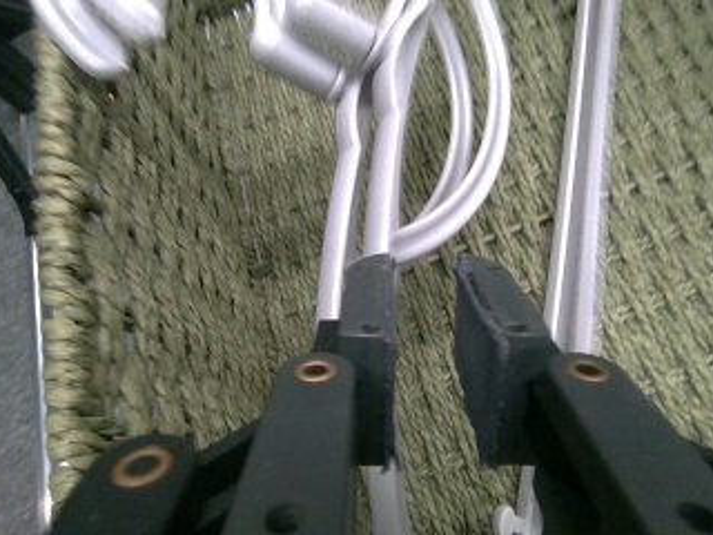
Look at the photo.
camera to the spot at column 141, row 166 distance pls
13.5 centimetres

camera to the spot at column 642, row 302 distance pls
17.9 centimetres

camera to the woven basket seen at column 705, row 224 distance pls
18.3 centimetres

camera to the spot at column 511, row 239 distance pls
19.8 centimetres

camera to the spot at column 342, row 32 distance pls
12.5 centimetres

